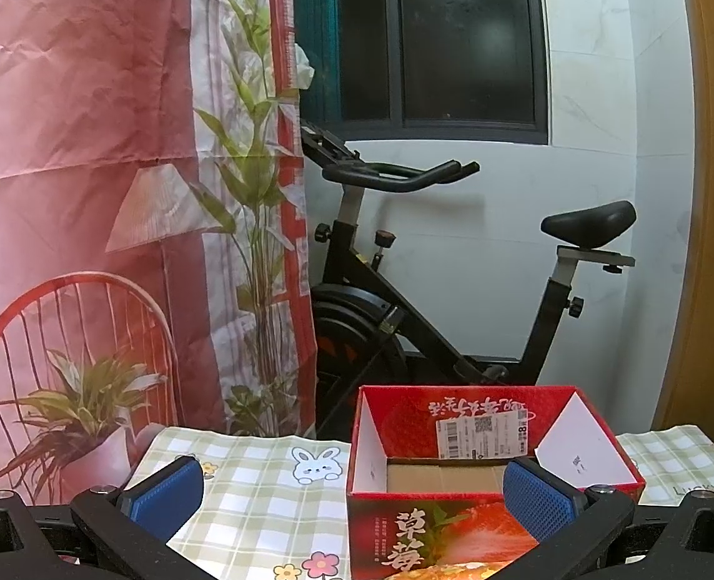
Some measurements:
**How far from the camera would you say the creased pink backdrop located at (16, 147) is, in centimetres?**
about 43.6 centimetres

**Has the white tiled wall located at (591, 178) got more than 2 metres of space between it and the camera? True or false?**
false

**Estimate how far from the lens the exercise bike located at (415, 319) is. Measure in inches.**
about 49.8 inches

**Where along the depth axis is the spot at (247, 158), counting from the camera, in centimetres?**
about 91.5 centimetres

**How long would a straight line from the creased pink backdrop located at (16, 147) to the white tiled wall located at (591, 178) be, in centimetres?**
about 138.8 centimetres

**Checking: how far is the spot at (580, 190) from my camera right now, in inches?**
about 50.4 inches

